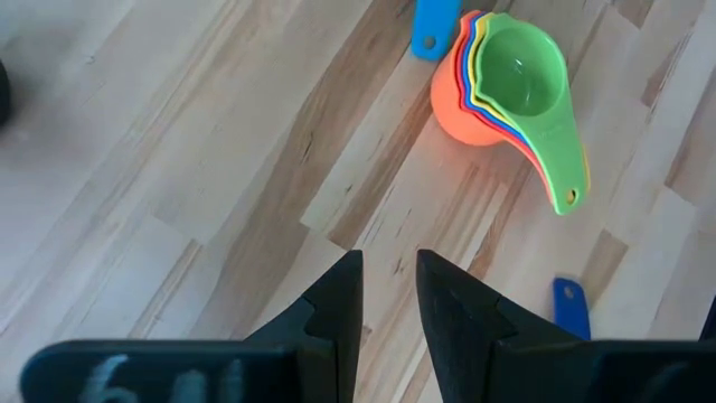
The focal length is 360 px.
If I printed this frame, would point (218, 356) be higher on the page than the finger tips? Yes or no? No.
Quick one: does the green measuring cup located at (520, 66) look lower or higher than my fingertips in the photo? Higher.
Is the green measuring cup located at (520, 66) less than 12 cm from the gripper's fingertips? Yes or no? No.
